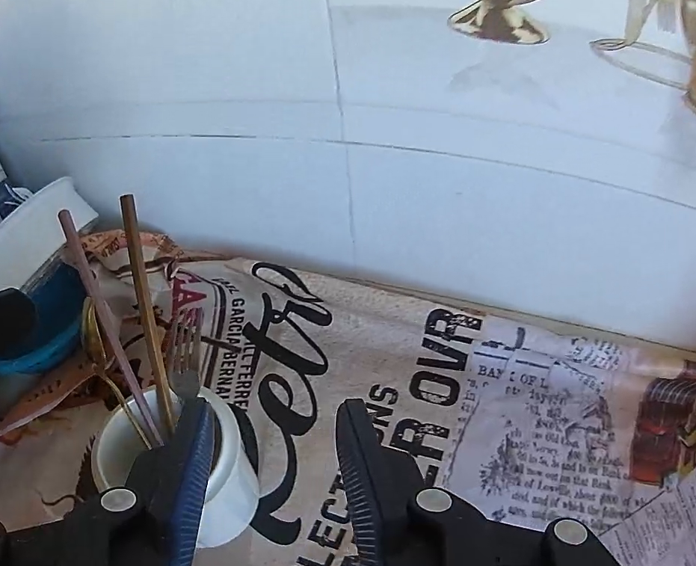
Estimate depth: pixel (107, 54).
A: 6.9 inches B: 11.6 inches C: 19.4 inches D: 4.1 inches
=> B
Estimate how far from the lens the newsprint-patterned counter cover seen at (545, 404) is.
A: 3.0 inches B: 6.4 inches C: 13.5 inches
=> C
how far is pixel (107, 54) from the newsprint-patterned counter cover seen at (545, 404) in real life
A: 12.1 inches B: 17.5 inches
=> B
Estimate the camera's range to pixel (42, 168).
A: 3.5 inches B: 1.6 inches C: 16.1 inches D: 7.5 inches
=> C
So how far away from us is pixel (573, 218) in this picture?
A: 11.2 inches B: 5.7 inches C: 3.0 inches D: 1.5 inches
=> A
